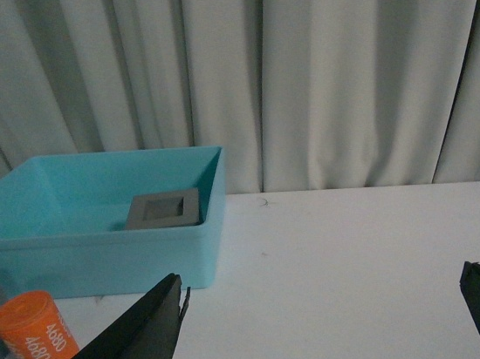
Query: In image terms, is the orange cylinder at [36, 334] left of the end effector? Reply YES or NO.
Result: YES.
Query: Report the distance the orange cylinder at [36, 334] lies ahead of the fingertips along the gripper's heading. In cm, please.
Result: 13.3
